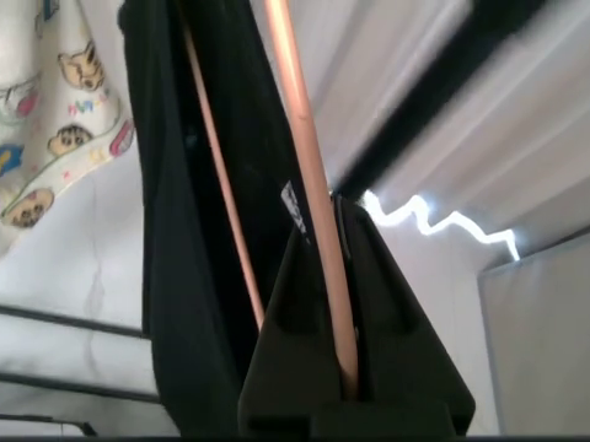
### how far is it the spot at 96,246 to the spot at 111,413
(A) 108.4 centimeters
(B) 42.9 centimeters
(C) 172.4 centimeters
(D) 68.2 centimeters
B

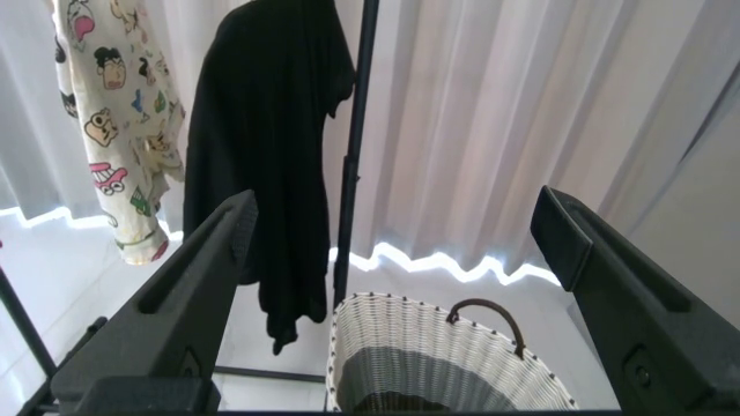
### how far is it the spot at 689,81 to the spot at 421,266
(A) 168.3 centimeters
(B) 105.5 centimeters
B

